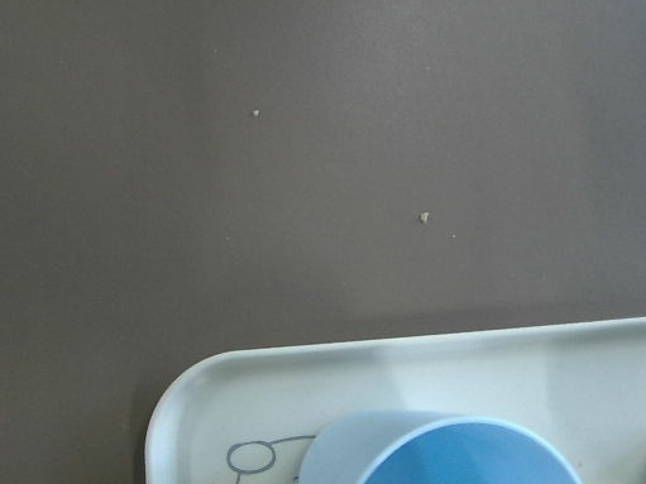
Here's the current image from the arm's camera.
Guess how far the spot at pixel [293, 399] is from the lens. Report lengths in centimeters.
The depth is 23.2 centimeters.
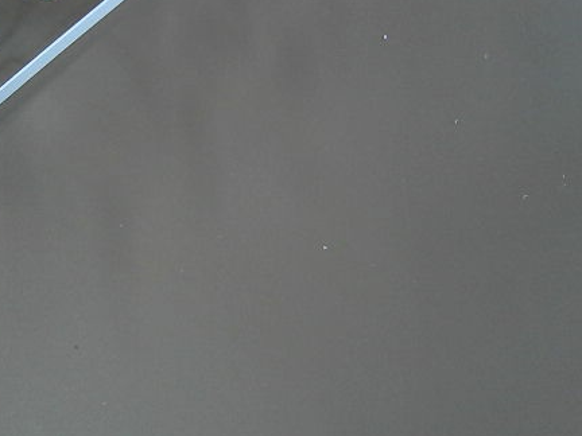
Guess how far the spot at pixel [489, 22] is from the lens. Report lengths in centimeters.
The depth is 36.9 centimeters.
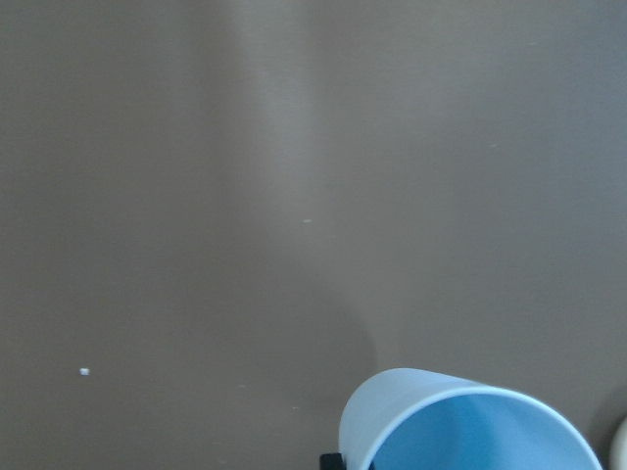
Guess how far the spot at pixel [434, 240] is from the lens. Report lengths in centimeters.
The depth is 26.3 centimeters.
